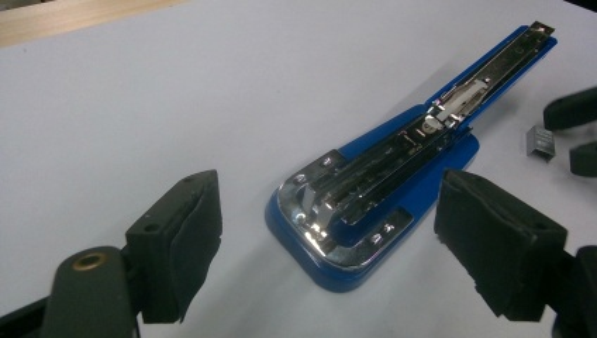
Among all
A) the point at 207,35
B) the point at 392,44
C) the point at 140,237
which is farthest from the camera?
the point at 392,44

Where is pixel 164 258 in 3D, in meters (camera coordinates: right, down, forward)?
(-0.029, 0.019, 0.066)

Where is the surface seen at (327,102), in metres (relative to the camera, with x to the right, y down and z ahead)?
(0.020, -0.046, 0.210)

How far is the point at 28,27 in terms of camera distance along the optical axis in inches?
10.12

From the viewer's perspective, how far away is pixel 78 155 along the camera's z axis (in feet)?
0.527

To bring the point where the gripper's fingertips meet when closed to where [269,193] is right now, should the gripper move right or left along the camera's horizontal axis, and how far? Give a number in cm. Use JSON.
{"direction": "left", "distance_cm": 2.5}

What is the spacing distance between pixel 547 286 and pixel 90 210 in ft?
0.560

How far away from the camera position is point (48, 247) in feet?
0.429

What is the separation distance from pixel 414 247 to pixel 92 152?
0.175m

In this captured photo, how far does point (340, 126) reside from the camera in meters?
0.197

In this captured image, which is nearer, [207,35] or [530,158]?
[530,158]

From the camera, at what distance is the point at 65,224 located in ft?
0.451

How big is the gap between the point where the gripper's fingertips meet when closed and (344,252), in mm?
33

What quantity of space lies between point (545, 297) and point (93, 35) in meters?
0.290

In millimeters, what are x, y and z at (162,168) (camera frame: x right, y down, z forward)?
(-72, -1, 162)

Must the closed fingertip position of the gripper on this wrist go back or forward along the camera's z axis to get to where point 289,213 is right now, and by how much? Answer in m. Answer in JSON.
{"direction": "forward", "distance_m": 0.023}

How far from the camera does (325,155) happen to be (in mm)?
157

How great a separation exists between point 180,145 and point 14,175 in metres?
0.079

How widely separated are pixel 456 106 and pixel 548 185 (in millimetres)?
80

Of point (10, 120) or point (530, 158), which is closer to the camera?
point (10, 120)

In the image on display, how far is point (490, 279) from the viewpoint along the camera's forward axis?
0.075m

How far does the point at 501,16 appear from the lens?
33.2cm

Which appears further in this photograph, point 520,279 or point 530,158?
point 530,158

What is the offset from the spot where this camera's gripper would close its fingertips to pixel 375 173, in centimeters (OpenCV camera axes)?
(2.5, -0.5, 2.6)

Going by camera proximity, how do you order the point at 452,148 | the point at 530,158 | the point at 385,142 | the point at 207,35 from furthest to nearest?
the point at 207,35, the point at 530,158, the point at 452,148, the point at 385,142

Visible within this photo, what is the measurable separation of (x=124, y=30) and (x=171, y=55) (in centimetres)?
4.9

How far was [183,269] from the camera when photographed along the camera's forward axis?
7.2 cm
